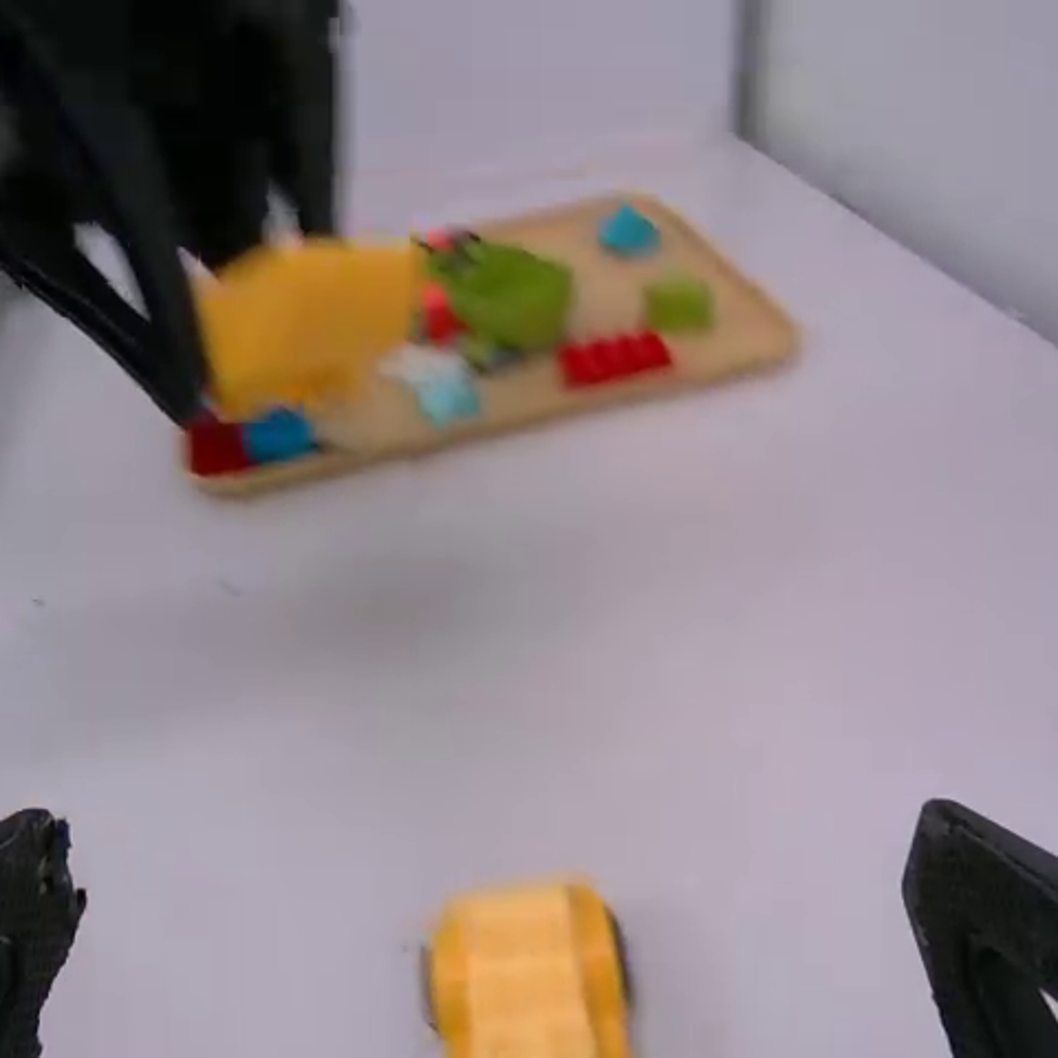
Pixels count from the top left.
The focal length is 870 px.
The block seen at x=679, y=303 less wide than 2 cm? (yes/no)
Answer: No
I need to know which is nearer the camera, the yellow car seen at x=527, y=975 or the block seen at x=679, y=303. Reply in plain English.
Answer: The yellow car is in front.
